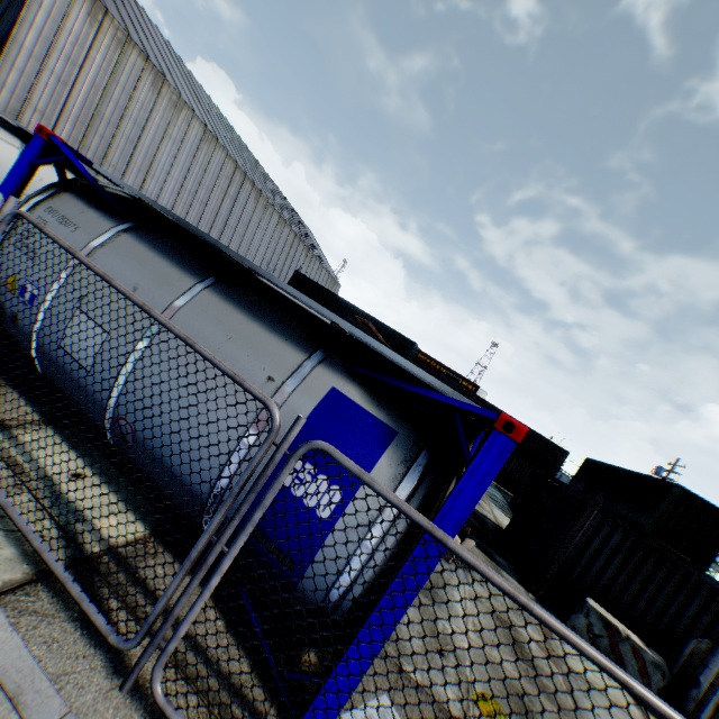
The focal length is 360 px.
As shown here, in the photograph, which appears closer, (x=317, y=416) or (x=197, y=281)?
(x=317, y=416)

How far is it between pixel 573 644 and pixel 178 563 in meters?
3.51

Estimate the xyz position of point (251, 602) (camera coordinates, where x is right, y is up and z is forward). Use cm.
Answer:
(-101, -227, 336)

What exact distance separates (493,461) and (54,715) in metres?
3.21

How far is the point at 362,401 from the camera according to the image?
3352 millimetres

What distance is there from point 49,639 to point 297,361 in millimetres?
2655

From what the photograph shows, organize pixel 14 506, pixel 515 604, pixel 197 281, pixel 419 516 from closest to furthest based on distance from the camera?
pixel 419 516 < pixel 14 506 < pixel 197 281 < pixel 515 604

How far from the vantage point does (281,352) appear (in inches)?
142

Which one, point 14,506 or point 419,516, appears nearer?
point 419,516

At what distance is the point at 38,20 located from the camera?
18156mm

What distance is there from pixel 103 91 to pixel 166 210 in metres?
26.2

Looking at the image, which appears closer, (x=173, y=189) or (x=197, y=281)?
(x=197, y=281)

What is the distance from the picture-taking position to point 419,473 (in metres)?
3.04

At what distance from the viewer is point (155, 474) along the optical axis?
381cm

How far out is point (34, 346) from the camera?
175 inches

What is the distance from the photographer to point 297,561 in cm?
312

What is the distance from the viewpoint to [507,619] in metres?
7.21

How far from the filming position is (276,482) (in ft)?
7.83

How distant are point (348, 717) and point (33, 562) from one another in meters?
3.00

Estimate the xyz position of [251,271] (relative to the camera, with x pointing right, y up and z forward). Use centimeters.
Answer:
(-143, 116, 473)

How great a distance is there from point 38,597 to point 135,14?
127 ft

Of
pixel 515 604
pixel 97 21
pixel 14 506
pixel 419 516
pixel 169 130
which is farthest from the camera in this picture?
pixel 169 130

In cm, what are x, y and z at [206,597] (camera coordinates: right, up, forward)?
(-102, -159, 240)
